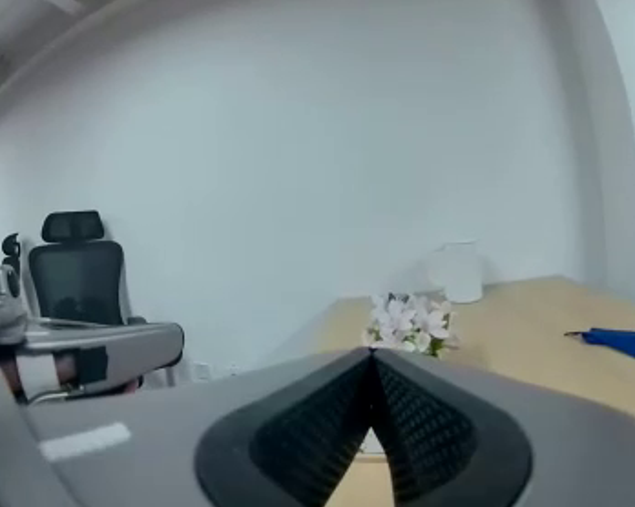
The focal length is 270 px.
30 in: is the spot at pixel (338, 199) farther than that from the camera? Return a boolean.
True
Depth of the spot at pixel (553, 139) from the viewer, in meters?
About 0.853 m.
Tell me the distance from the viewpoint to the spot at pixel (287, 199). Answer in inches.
I'd estimate 45.8 in.
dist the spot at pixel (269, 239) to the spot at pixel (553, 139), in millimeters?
I'd say 1347 mm.
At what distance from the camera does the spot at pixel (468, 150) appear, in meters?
Around 0.959 m.
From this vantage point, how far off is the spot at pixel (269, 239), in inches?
It's about 47.5 in away.
